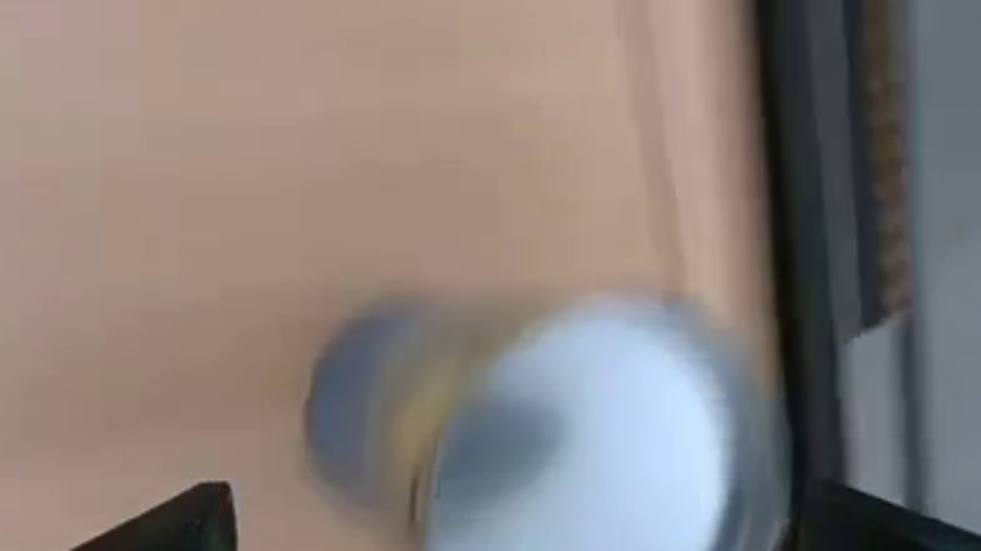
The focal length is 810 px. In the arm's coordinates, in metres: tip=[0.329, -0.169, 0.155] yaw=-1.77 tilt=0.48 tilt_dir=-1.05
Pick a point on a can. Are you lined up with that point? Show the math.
Can: pixel (551, 439)
Where the gripper would land: (439, 470)
Offset right in the image ~ 0.022 m
Offset up in the image ~ 0.004 m
Image right, in the arm's axes = (cos(yaw), sin(yaw)) = (cos(-1.77), sin(-1.77)) = (-0.198, -0.980)
Image up, in the arm's axes = (-sin(yaw), cos(yaw)) = (0.980, -0.198)
Move = offset right * image right + offset up * image up = 0.022 * (-0.198, -0.980) + 0.004 * (0.980, -0.198) = (0.000, -0.022) m
New position = tip + move = (0.329, -0.169) + (0.000, -0.022) = (0.329, -0.191) m
Distance to move = sqrt(0.000**2 + (-0.022)**2) = 0.022 m
Lined up (within 0.02 m)? 0.022 >= 0.02, so no
